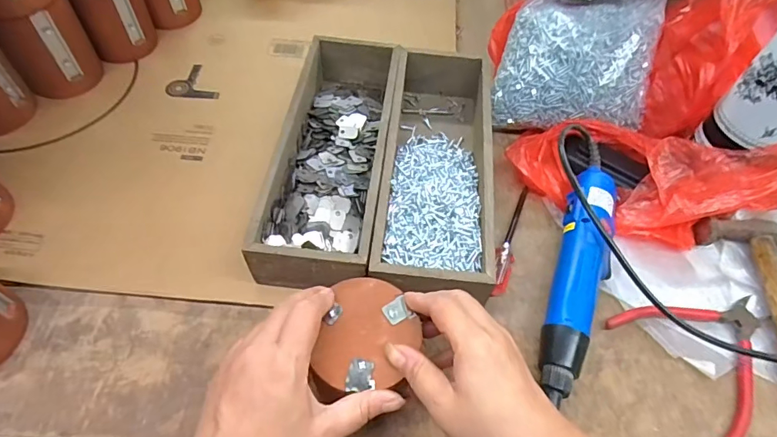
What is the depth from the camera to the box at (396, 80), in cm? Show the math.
Opposite edges: (329, 37), (329, 285)
Physical span parallel to the image plane: about 25.0 cm
Span in the image = 285 - 37 = 248 px
Focal length: about 460 px
Distance from the camera = focal length * physical span / span in the image = 460 * 25.0 / 248 = 46.4 cm
